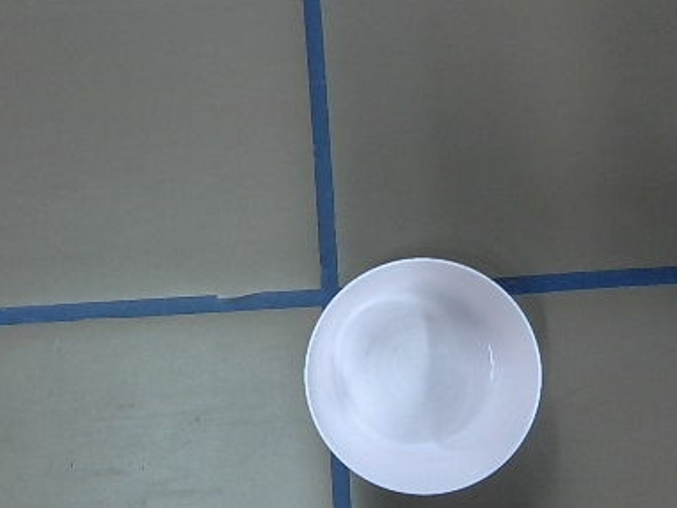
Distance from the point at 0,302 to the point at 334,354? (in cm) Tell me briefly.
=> Best guess: 19.2 centimetres.
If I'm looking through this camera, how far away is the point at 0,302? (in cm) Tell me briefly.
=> Maybe 46.4 centimetres.
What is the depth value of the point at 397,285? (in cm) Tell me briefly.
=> I'd say 44.7 centimetres.
